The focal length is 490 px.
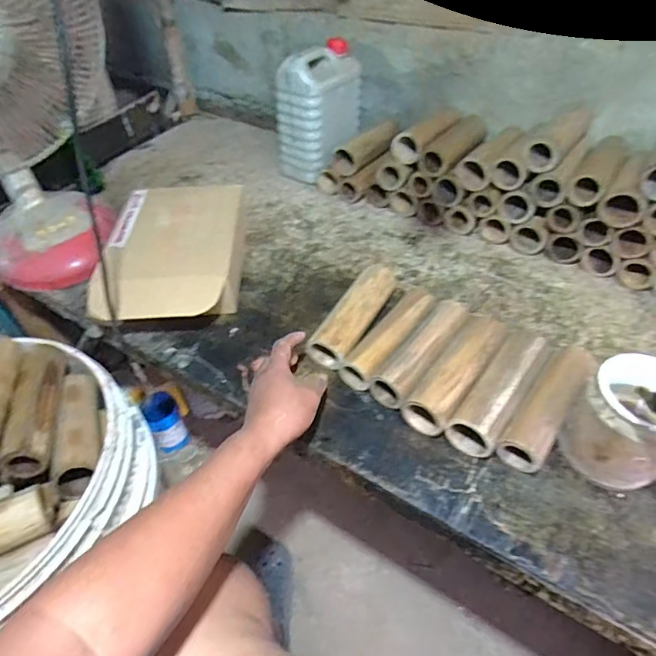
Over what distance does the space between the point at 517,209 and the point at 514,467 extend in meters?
0.448

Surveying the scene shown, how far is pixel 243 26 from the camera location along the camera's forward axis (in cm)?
112.0

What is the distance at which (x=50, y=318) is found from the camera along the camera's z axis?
1.082m

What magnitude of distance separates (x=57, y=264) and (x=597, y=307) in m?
0.896

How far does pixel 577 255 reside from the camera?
2.646 ft

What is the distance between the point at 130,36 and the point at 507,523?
1595mm

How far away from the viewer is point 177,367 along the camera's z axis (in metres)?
0.701

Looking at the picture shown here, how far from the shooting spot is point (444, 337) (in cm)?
64.9

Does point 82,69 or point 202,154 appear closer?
point 82,69

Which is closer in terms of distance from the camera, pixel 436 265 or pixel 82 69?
pixel 82 69

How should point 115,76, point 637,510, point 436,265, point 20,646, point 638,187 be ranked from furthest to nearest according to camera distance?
point 115,76
point 436,265
point 638,187
point 637,510
point 20,646

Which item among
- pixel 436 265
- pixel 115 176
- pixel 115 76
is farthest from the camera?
pixel 115 76

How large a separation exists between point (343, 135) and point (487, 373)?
0.644 metres

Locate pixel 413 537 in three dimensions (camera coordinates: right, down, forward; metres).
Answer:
(0.176, 0.434, 1.019)

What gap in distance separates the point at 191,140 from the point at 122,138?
0.502 feet

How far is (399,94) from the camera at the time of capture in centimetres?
100.5

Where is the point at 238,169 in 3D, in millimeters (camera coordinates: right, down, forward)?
(-198, -350, 1084)

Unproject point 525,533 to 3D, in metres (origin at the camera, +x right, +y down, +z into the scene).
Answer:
(0.205, 0.213, 0.511)

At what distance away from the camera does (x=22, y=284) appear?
84.3 cm

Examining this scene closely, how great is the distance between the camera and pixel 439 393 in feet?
1.883

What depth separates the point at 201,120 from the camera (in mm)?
1258

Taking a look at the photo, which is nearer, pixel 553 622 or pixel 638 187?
pixel 638 187

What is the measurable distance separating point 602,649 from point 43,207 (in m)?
1.263
